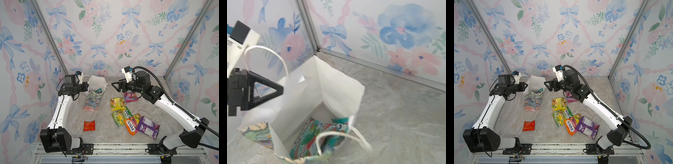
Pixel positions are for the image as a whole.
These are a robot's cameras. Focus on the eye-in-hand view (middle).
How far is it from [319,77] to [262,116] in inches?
6.06

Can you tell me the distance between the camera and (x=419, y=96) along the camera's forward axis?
1.840ft

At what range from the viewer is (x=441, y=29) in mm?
496

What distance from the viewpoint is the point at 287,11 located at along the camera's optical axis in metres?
0.67

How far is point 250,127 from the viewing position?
10.95 inches

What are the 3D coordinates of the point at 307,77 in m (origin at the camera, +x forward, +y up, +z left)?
(0.350, 0.009, 0.065)

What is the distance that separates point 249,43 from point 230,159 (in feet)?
1.60

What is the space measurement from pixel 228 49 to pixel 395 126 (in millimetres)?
464

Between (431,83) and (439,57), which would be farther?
(431,83)

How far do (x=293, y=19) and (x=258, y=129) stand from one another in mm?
554

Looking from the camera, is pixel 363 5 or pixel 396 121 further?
pixel 363 5

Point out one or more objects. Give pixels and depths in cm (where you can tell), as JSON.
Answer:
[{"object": "teal packet", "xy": [310, 138], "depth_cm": 44.6}, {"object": "cord handle", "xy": [274, 53]}]

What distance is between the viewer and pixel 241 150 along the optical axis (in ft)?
1.74

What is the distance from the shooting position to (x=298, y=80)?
1.090ft

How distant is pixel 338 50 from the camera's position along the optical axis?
0.79 meters

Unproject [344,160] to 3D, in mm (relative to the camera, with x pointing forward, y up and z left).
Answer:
(466, -203, -17)

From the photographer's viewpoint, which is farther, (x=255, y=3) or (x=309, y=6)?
(x=309, y=6)

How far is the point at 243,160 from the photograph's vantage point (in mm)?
503
